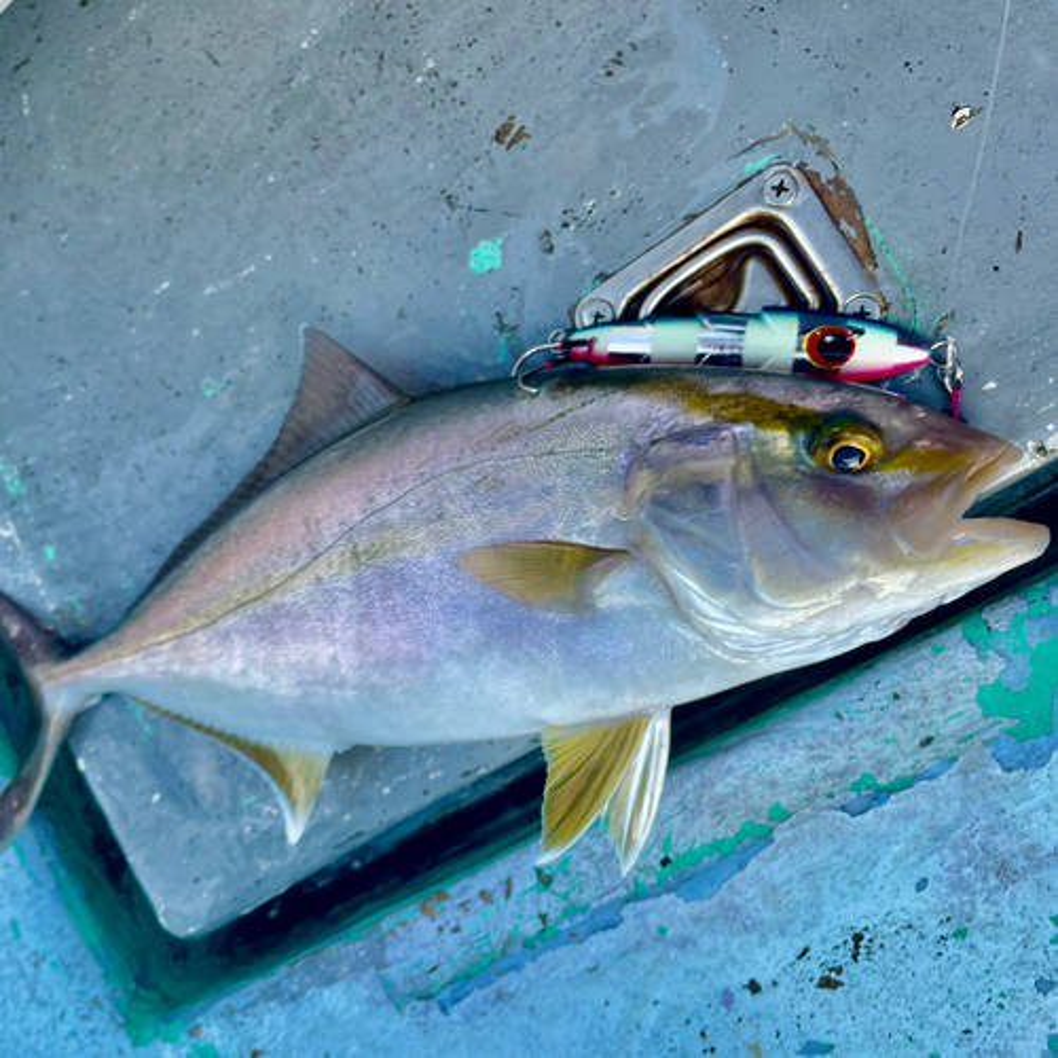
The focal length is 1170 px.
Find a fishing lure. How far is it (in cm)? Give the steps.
Location: (754, 348)
Opposite edges: (521, 356), (953, 348)
Size in pixels = sqrt((953 - 521)^2 + (356 - 348)^2) = 432 px
True size ≈ 14.5 cm
Distance = focal length * true size / size in pixels = 1170 * 14.5 / 432 = 39.3 cm
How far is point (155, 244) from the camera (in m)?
0.419
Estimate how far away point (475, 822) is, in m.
0.455
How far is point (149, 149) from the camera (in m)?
0.417
